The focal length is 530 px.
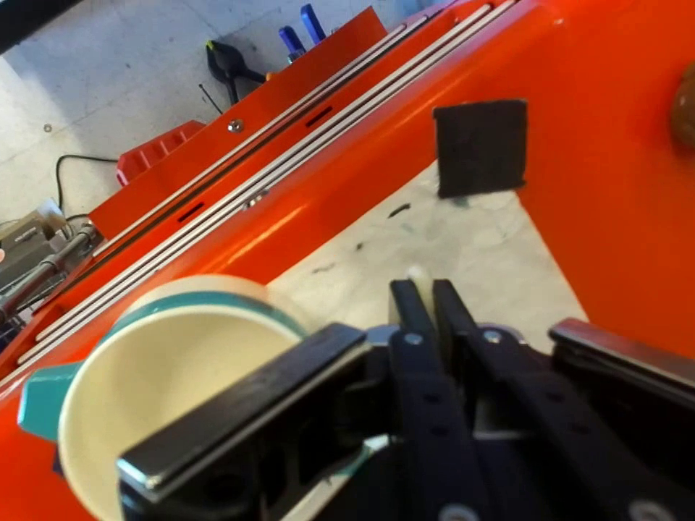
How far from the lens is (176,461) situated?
0.084 metres

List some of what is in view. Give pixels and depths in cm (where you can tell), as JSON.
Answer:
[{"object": "pot", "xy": [211, 300]}, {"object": "whitish paper", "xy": [479, 245], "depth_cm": 29.9}]

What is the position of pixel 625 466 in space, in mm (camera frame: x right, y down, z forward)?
(40, 30, 77)

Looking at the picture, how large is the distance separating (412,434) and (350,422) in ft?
0.130

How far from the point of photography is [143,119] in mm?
1216

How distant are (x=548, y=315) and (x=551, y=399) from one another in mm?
236

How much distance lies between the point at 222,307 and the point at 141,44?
45.05 inches

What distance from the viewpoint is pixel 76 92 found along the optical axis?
1179 mm

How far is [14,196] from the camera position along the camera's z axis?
1219 millimetres

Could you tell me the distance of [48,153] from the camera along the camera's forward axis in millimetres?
1205

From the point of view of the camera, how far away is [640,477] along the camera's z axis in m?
0.075

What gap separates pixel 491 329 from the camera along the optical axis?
0.132 m

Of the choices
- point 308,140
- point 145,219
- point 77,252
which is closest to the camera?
point 308,140

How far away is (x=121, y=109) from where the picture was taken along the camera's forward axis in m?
1.203

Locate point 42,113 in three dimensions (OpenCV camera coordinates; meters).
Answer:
(-0.688, -0.331, 1.180)

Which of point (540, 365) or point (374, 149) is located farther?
point (374, 149)

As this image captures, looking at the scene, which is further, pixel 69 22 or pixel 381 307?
pixel 69 22

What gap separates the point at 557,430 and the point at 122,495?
69 millimetres
